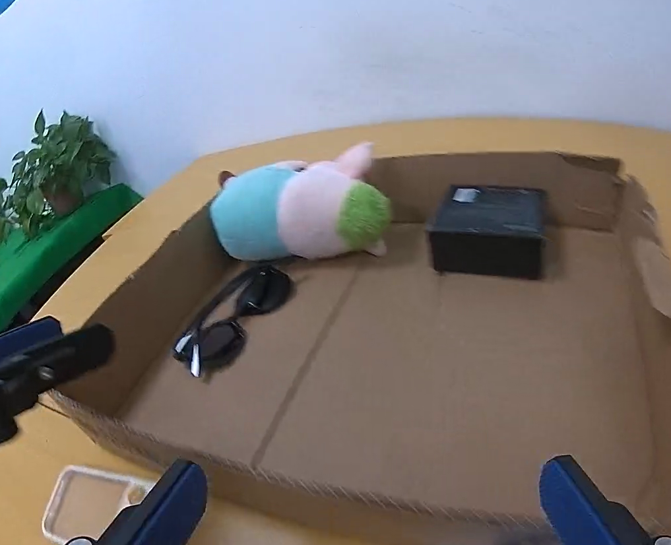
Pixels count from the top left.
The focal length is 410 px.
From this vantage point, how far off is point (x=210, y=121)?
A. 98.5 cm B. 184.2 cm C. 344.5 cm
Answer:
A
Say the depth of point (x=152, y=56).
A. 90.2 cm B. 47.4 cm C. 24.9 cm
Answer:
A
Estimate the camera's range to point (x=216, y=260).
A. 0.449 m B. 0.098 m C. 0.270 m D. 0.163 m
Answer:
A
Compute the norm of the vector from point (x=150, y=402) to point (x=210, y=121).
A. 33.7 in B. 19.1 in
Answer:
A
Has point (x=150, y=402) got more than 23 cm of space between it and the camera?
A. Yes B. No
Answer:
A
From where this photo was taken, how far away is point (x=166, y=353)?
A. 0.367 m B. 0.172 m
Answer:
A
